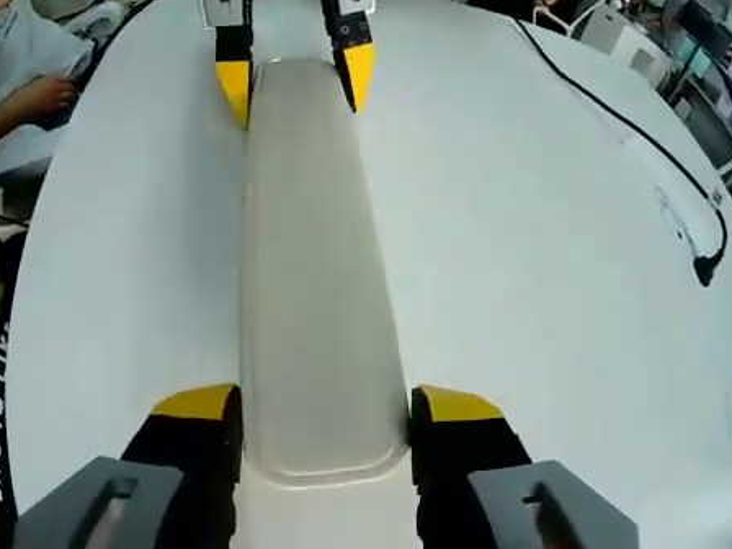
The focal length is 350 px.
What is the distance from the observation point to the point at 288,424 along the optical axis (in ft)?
0.33

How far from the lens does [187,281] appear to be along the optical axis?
153 mm

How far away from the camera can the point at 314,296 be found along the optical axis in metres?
0.12

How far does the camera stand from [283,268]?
0.414ft

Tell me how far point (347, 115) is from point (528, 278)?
14.4cm

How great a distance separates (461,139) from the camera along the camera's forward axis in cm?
24.3

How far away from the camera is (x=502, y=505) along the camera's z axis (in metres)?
0.05

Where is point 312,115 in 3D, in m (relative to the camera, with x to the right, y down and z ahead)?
(-0.027, -0.084, 0.166)

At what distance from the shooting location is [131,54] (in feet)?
0.75

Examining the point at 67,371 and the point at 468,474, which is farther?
the point at 67,371

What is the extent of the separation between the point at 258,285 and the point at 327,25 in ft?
0.55

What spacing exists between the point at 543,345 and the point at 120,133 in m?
0.31

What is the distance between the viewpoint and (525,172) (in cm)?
24.3

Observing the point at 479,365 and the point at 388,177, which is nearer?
the point at 479,365

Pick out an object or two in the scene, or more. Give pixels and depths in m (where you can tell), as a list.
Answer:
- bench (530, 268): 0.201 m
- black cable (639, 131)
- case (309, 301): 0.122 m

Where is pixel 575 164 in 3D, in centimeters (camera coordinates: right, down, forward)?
(20.2, -9.6, 27.0)

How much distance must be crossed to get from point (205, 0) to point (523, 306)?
25.7cm

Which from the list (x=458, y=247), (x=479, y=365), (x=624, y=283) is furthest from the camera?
(x=624, y=283)
